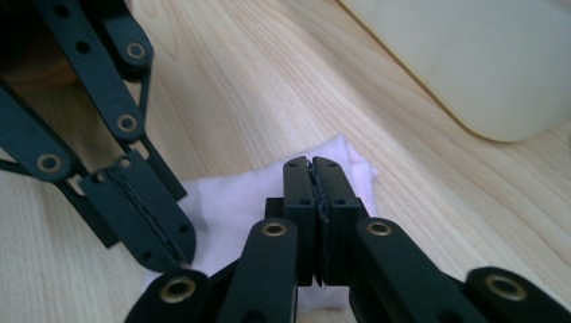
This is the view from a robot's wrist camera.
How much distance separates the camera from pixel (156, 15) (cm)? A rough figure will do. 21
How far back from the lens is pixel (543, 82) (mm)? 122
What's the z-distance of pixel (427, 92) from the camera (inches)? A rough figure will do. 7
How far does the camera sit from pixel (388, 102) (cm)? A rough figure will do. 17
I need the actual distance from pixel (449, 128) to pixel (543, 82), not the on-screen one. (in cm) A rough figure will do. 5
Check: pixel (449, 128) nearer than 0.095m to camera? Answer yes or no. No.
